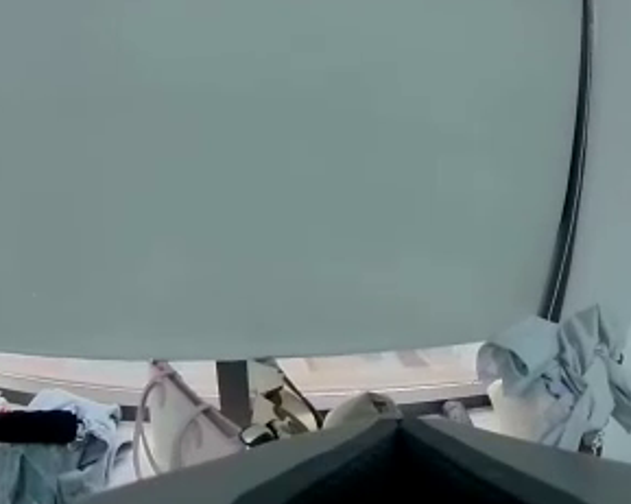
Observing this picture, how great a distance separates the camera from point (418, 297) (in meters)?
0.79

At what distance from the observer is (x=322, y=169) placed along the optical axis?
2.333ft

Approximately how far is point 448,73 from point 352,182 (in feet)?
1.18

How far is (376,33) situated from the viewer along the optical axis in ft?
2.17

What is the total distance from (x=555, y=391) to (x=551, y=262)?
42.9 cm

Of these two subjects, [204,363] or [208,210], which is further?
[204,363]

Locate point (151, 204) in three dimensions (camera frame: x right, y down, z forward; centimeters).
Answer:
(-34.8, -10.0, 69.0)

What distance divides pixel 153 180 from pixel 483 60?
0.82 meters

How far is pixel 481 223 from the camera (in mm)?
774

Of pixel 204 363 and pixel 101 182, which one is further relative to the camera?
pixel 204 363

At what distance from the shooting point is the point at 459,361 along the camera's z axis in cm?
104.2

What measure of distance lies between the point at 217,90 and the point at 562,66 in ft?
3.03

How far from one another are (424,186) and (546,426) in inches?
24.51

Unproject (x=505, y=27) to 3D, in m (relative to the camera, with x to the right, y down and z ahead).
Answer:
(0.469, -0.609, 0.674)

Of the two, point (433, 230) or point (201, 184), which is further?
point (433, 230)

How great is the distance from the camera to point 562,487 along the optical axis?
51 mm

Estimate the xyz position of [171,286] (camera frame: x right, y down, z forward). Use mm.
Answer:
(-318, 75, 724)

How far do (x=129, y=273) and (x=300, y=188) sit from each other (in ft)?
1.36

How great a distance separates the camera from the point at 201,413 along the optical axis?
565 mm

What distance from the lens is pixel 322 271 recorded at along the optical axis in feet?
2.47

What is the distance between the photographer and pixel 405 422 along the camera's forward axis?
0.10m
